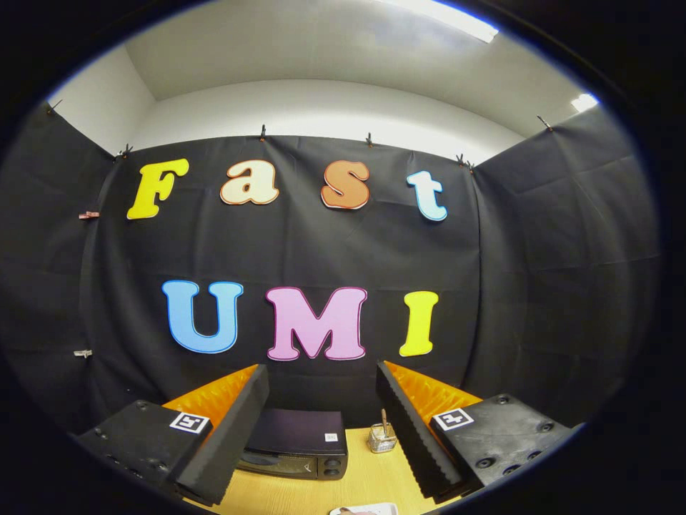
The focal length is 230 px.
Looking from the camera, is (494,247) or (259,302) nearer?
(259,302)

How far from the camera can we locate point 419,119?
4.049 ft

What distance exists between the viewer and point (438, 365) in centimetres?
82.9

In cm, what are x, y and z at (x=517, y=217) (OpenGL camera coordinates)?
(90.9, 24.0, -90.9)

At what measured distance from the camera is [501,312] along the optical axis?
2.885 feet

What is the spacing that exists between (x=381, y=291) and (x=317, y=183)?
0.55 m

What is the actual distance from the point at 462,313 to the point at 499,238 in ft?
1.63

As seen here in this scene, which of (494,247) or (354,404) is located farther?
(494,247)

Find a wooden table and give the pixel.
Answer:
[303, 493]

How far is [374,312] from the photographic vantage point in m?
0.82

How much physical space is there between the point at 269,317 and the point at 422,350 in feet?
2.04

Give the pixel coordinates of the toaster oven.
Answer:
(296, 450)

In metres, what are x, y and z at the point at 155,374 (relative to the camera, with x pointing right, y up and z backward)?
(-0.759, -0.557, -0.574)

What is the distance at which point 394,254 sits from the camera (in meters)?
0.89

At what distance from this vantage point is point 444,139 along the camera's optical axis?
123.6 centimetres

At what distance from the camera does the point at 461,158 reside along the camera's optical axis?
1.18m

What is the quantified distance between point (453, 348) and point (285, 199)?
100.9 centimetres

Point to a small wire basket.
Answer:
(382, 438)

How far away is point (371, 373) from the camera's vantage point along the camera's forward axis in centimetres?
76.5
